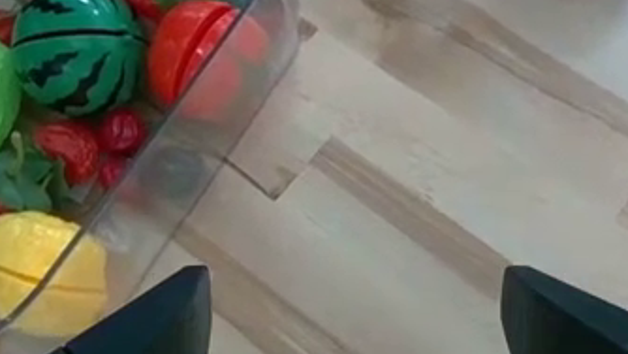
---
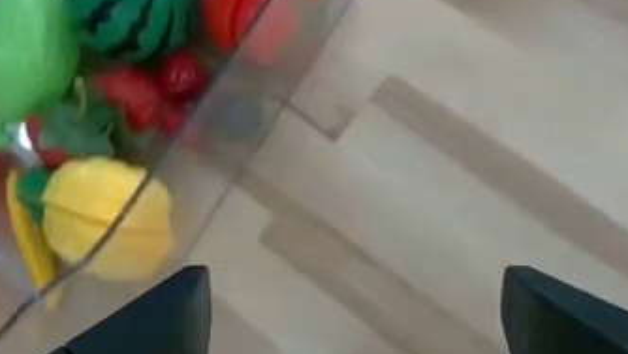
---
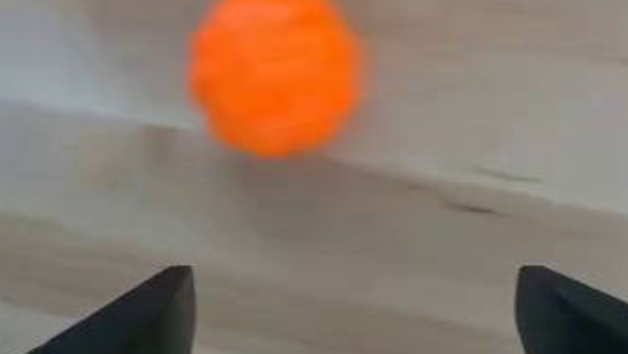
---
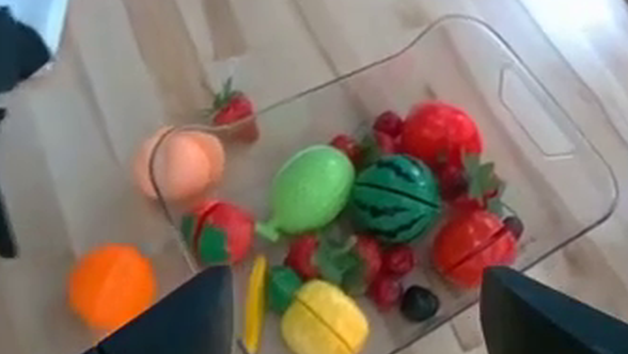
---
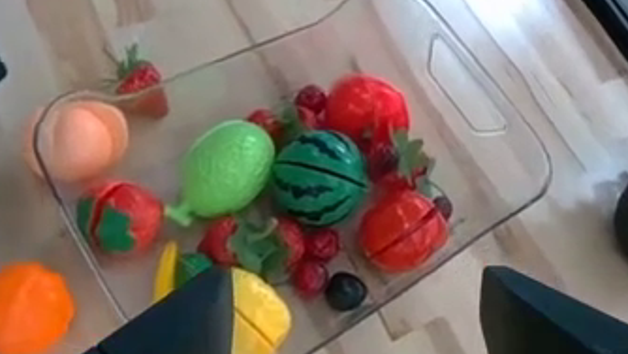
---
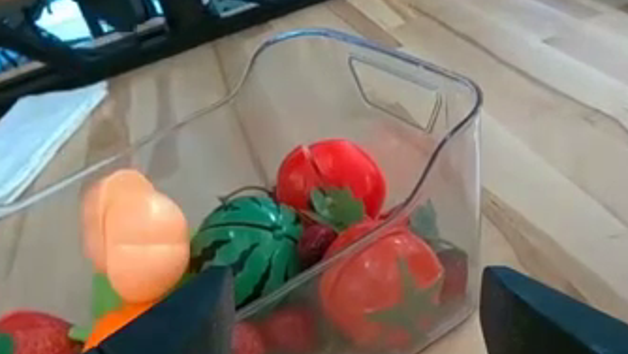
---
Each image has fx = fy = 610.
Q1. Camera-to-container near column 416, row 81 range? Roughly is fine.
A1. Maybe 29cm.

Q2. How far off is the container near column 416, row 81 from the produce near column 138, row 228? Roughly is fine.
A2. Best guess: 16cm.

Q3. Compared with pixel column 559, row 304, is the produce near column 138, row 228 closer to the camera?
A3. no

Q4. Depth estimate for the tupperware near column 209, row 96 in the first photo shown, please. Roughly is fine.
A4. Around 25cm.

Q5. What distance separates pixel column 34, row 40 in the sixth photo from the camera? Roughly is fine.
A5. About 69cm from the camera.

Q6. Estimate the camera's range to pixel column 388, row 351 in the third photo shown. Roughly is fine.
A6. It's 20cm away.

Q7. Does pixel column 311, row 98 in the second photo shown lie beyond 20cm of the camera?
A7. yes

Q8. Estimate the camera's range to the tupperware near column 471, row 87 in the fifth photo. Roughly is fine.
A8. Depth: 52cm.

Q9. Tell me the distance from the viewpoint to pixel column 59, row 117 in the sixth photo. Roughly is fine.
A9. Roughly 63cm.

